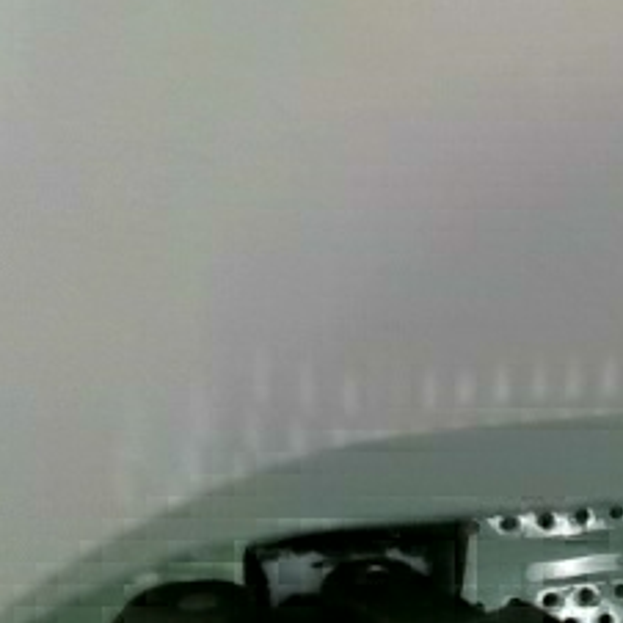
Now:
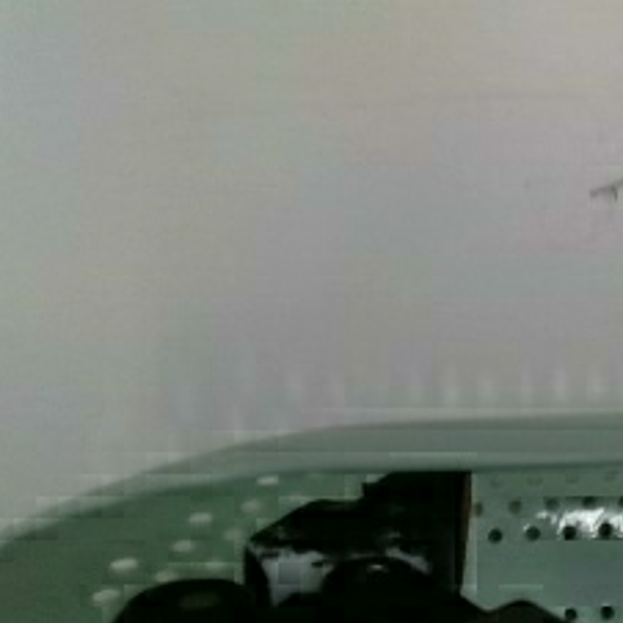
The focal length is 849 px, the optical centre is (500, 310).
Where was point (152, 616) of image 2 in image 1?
on the gripper
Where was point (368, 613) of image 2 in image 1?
on the gripper
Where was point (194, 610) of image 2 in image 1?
on the gripper
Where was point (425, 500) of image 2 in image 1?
on the gripper
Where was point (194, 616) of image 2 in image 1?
on the gripper
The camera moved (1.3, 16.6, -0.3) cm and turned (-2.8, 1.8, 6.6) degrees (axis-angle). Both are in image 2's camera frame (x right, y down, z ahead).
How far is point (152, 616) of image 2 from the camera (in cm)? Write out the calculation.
In image 1: it moves with the camera, so can't triangulate
Depth ~ 9.4 cm
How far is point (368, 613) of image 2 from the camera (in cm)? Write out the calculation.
In image 1: it moves with the camera, so can't triangulate
Depth ~ 9.6 cm
